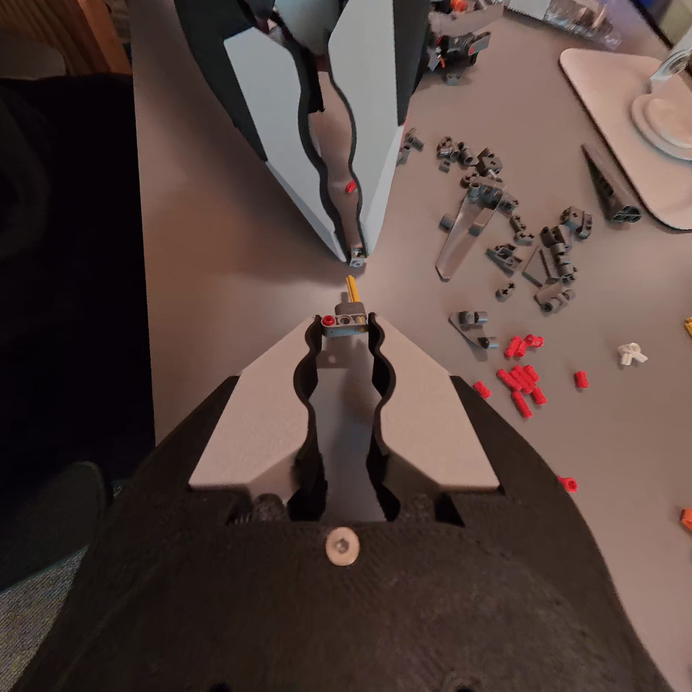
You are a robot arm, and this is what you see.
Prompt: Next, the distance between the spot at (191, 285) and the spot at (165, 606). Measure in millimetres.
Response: ~146 millimetres

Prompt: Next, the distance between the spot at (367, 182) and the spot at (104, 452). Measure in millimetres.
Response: ~330 millimetres

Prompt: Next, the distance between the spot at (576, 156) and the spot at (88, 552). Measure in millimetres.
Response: ~381 millimetres

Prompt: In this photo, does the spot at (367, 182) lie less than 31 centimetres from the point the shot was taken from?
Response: yes

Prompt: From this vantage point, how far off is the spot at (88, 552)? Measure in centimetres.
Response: ~5 centimetres

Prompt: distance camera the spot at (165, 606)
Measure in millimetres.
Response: ~43 millimetres

